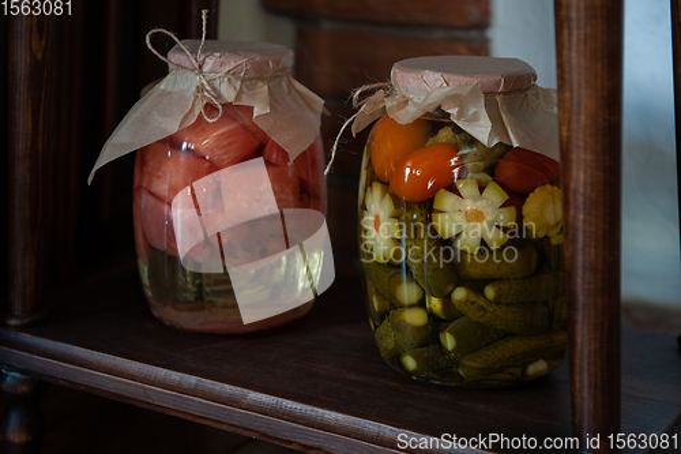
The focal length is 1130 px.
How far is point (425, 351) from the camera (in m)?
0.83
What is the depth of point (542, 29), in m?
0.98
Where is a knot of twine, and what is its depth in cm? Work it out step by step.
Position in the image: (198, 68)
Endpoints: (165, 29), (221, 116)
Size in the image = sqrt((221 - 165)**2 + (116 - 29)**2) = 103 px
Physical size ~ 8.1 cm
Depth = focal length * physical size / size in the image = 1130 * 8.1 / 103 = 88.9 cm
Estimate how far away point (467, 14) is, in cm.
99.7
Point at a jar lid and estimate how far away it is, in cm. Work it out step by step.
Position in the image: (463, 72)
Endpoints: (391, 71), (535, 74)
Size in the image = sqrt((535 - 391)**2 + (74 - 71)**2) = 144 px
Physical size ~ 10.3 cm
Depth = focal length * physical size / size in the image = 1130 * 10.3 / 144 = 80.8 cm
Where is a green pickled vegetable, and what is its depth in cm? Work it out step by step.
Position in the image: (514, 353)
Endpoints: (459, 368), (567, 338)
Size in the image = sqrt((567 - 459)**2 + (368 - 338)**2) = 112 px
Physical size ~ 8.1 cm
Depth = focal length * physical size / size in the image = 1130 * 8.1 / 112 = 81.7 cm
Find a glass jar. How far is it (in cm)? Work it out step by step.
Position in the image: (462, 229)
Endpoints: (451, 57), (473, 385)
Size in the image = sqrt((473 - 451)**2 + (385 - 57)**2) = 329 px
Physical size ~ 23.6 cm
Depth = focal length * physical size / size in the image = 1130 * 23.6 / 329 = 81.1 cm
